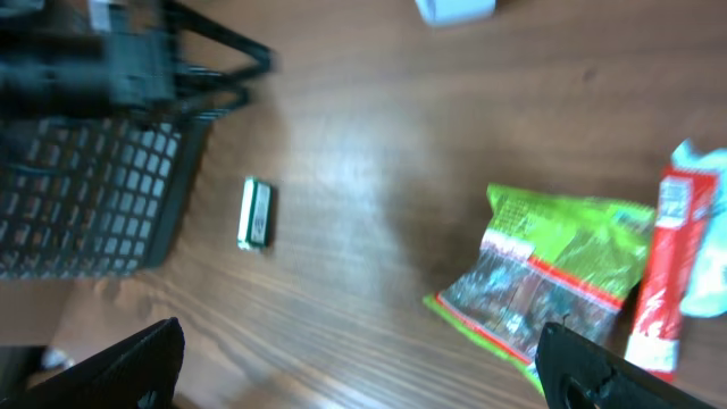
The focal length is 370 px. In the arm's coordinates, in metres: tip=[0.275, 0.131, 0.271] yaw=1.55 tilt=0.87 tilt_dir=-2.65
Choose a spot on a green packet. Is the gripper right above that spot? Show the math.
Green packet: at (557, 272)
Where the gripper would land: (514, 324)
Error right in the image ≈ 0.037 m
Error up in the image ≈ 0.041 m
Image right, in the arm's axes = (cos(yaw), sin(yaw)) = (cos(1.55), sin(1.55)) = (0.021, 1.000)
Image up, in the arm's axes = (-sin(yaw), cos(yaw)) = (-1.000, 0.021)
Move = error right × image right + error up × image up = 0.037 × (0.021, 1.000) + 0.041 × (-1.000, 0.021) = (-0.040, 0.038) m
New position = tip + move = (0.275, 0.131) + (-0.040, 0.038) = (0.235, 0.169) m
Distance to move = √((-0.040)² + 0.038²) = 0.055 m
Lined up (within 0.02 m)? 0.055 ≥ 0.02, so no
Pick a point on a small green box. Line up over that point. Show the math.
Small green box: at (253, 232)
Where the gripper would land: (514, 324)
Error right in the image ≈ -0.323 m
Error up in the image ≈ 0.115 m
Image right, in the arm's axes = (cos(yaw), sin(yaw)) = (cos(1.55), sin(1.55)) = (0.021, 1.000)
Image up, in the arm's axes = (-sin(yaw), cos(yaw)) = (-1.000, 0.021)
Move = error right × image right + error up × image up = -0.323 × (0.021, 1.000) + 0.115 × (-1.000, 0.021) = (-0.122, -0.321) m
New position = tip + move = (0.275, 0.131) + (-0.122, -0.321) = (0.153, -0.190) m
Distance to move = √((-0.122)² + (-0.321)²) = 0.343 m
Lined up before moving (within 0.02 m)? 0.343 ≥ 0.02, so no
